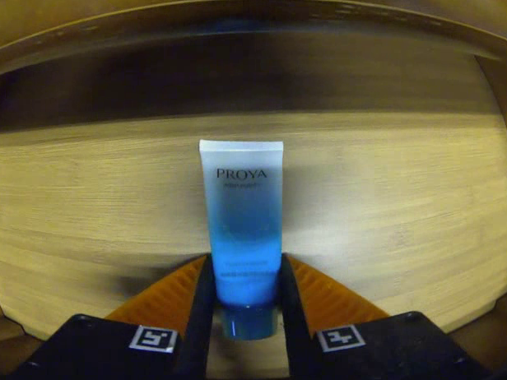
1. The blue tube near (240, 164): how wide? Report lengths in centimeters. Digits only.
3.4
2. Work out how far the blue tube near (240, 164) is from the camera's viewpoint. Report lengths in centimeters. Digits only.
11.6
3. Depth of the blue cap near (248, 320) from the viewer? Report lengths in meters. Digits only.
0.117
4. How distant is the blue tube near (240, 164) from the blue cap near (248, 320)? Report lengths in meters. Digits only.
0.095
